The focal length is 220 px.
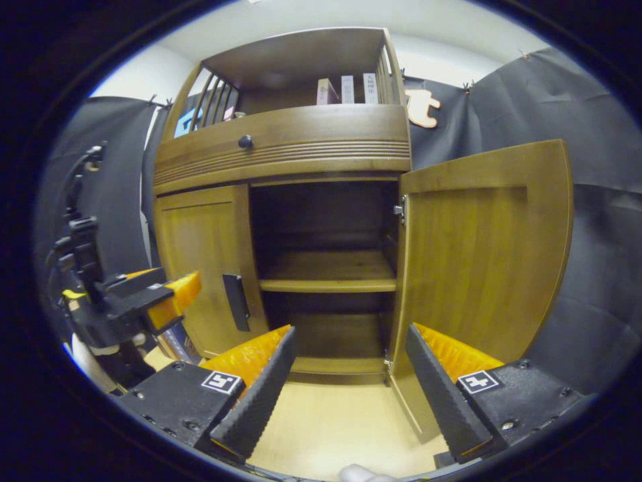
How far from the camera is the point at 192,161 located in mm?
364

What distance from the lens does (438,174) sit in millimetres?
207

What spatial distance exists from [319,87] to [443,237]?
2.122 feet

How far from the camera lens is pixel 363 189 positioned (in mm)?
669

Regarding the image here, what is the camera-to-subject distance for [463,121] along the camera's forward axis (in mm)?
762

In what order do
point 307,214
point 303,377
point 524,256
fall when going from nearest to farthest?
point 524,256
point 303,377
point 307,214

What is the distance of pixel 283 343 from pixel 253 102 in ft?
3.276

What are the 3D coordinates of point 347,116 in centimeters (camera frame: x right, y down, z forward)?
(3.8, -24.9, 31.6)

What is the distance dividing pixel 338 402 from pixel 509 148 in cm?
65.5

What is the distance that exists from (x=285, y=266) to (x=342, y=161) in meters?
0.308

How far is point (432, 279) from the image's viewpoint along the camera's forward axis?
0.802 ft

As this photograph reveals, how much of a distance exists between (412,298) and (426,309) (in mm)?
52

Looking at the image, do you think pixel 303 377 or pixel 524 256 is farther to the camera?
pixel 303 377

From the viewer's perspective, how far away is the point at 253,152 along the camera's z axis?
1.139 feet

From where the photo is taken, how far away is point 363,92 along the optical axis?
1.739 feet

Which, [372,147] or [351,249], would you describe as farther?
[351,249]

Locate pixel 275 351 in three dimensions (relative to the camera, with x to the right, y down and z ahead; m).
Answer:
(-0.030, 0.075, 0.112)

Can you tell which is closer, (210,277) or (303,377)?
(210,277)

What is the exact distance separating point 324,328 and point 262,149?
627 millimetres

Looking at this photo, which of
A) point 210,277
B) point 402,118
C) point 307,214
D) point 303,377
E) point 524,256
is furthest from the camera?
point 307,214

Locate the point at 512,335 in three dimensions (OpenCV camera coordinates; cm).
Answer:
(14.0, 8.1, 9.5)

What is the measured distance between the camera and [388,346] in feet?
1.413

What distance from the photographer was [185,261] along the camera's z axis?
0.414 meters
